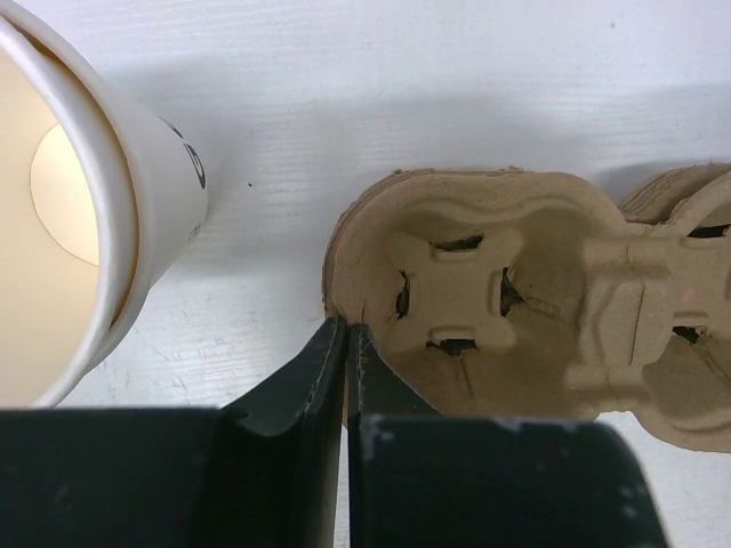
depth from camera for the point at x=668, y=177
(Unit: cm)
16.2 centimetres
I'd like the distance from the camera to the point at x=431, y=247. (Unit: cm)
18.7 centimetres
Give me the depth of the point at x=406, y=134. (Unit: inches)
7.8 inches
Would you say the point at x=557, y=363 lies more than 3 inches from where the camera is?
yep
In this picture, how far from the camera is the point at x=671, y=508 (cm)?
26.1 centimetres
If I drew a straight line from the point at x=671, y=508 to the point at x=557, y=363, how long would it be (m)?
0.171 metres
